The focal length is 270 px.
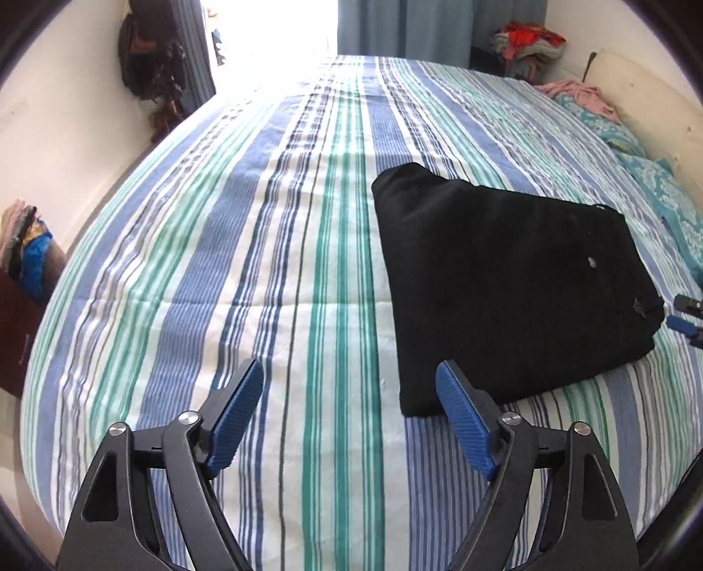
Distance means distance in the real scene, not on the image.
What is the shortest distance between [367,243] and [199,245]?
18.0 cm

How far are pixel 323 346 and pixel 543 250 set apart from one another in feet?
0.678

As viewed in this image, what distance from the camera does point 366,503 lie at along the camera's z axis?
0.126 meters

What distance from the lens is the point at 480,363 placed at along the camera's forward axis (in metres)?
0.150

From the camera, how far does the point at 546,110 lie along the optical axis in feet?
2.335

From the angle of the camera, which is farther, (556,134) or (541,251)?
(556,134)

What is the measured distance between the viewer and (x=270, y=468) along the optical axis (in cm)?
14.1

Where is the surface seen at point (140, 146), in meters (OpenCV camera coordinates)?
(-1.656, -1.149, 1.452)

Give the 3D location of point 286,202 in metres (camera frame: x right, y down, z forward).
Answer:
(-0.071, -0.100, 0.291)

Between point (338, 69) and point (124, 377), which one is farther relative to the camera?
point (338, 69)

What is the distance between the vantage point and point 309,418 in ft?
0.531

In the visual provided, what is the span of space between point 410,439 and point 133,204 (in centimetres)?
47.6

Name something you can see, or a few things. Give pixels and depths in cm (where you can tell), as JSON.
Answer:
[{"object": "striped bed", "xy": [264, 264], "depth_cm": 24.4}, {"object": "cream headboard", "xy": [650, 101]}]

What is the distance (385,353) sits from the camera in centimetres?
18.9

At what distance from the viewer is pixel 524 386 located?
0.150 metres

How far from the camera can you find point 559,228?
0.206m

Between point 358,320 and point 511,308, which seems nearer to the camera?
point 511,308

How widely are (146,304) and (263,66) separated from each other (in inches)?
51.10
